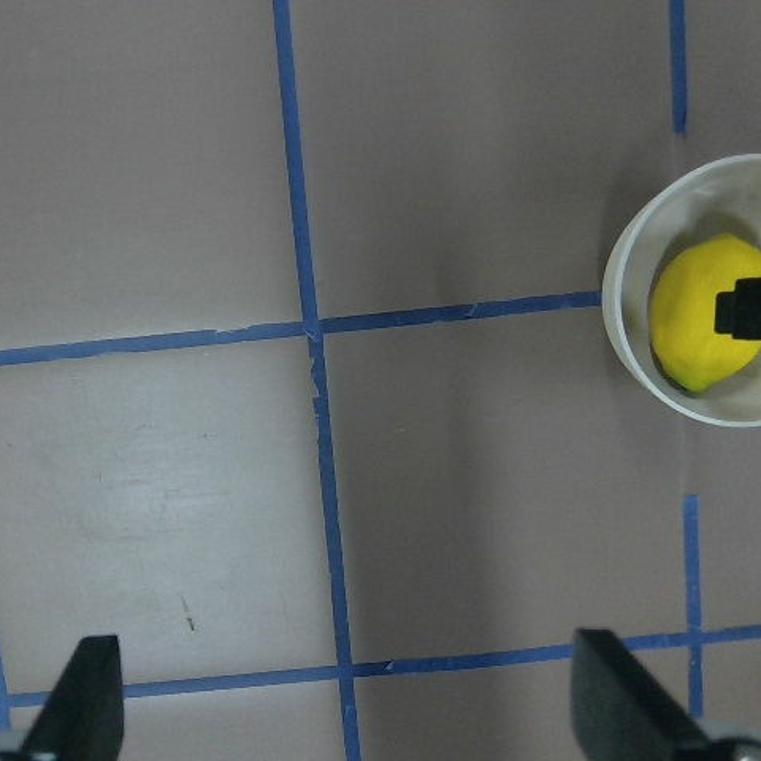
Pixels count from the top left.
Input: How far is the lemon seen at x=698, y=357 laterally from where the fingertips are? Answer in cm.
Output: 22.6 cm right.
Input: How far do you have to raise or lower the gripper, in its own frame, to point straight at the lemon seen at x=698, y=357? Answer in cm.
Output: 4.2 cm up.
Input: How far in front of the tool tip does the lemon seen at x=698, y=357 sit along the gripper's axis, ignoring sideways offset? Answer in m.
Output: 0.276 m.
